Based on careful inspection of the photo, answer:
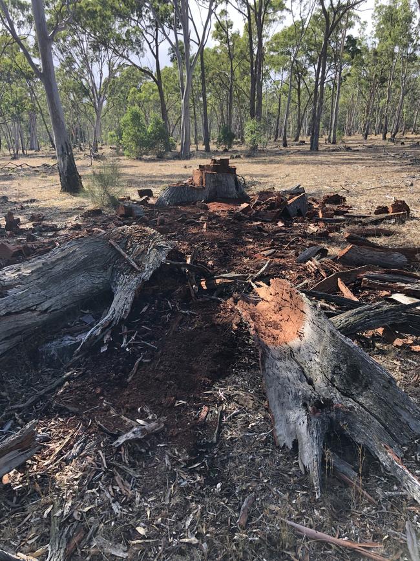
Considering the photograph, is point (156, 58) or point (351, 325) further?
point (156, 58)

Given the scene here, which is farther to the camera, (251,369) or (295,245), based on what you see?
(295,245)

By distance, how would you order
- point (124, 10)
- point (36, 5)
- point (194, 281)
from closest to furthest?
point (194, 281) < point (36, 5) < point (124, 10)

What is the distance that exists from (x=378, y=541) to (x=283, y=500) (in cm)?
46

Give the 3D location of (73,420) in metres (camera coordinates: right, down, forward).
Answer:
(-0.96, 0.98, 2.48)

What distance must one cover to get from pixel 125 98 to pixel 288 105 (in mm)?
26356

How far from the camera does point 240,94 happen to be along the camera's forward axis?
153 ft

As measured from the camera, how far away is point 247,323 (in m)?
3.34

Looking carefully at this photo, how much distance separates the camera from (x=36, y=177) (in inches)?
681

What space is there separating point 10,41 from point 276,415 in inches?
1301

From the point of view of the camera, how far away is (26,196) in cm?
1163

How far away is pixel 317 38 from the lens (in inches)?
1233

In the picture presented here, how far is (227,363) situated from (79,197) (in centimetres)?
945

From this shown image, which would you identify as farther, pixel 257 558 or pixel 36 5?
pixel 36 5

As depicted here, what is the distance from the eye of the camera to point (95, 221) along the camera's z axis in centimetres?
688

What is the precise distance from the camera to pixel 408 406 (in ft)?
7.13

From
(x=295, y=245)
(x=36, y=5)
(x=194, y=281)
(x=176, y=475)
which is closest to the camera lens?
(x=176, y=475)

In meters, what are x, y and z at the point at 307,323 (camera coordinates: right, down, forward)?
(0.76, 0.33, 2.75)

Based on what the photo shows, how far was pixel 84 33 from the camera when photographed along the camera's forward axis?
95.0 ft

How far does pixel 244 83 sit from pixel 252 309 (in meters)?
47.5

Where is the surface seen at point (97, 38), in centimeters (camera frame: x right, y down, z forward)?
(-945, -2025, 2958)

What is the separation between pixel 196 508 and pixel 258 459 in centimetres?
46

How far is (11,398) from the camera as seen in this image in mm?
2719
